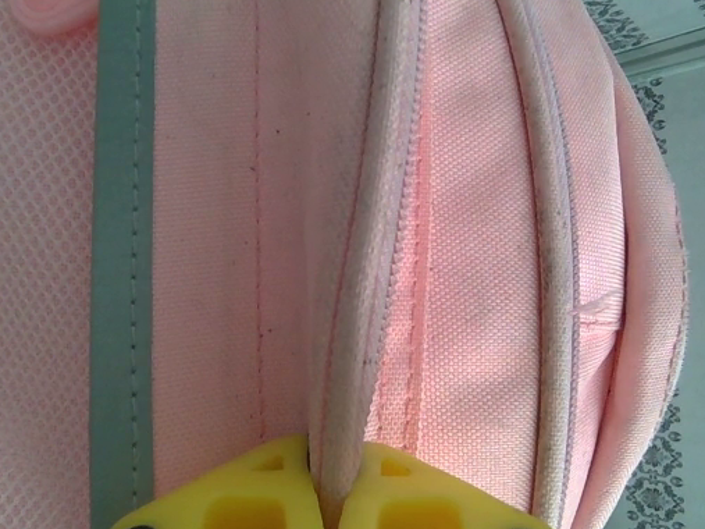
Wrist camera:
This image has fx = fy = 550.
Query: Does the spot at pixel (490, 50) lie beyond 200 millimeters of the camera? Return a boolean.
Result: false
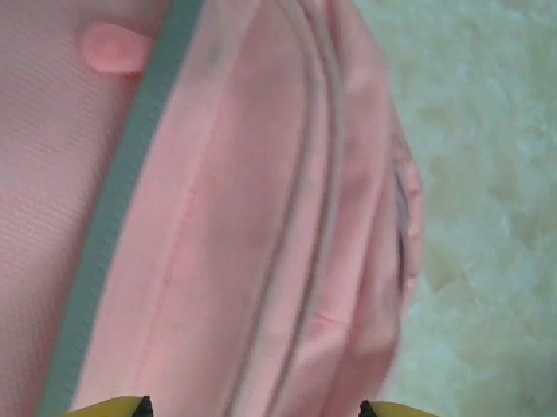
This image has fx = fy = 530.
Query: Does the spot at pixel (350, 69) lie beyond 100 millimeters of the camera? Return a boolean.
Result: true
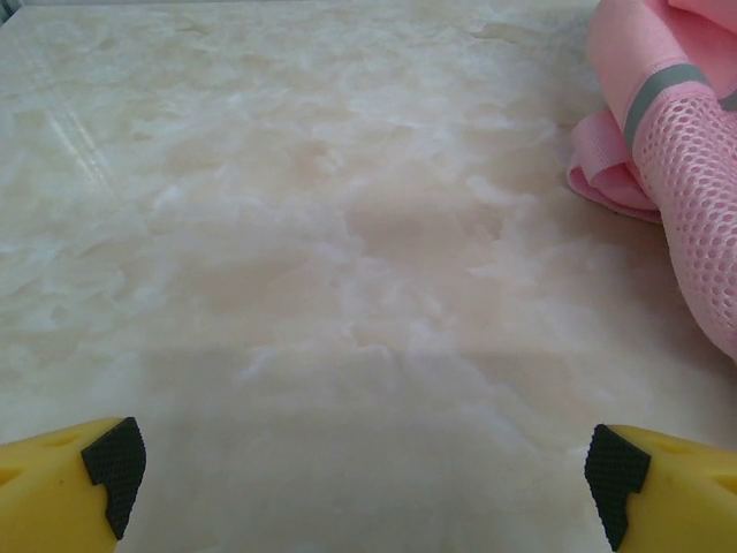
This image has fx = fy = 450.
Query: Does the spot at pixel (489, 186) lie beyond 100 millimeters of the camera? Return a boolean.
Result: true
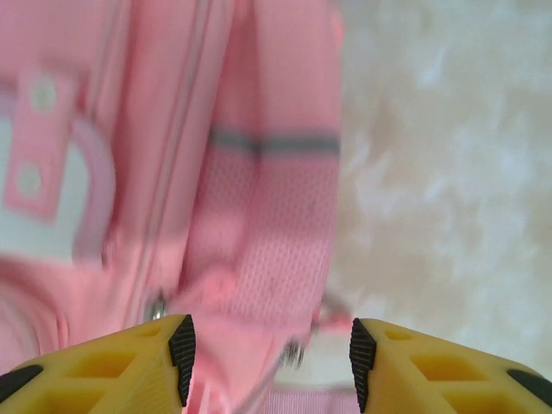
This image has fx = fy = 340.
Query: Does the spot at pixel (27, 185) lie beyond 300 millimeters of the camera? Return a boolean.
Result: false
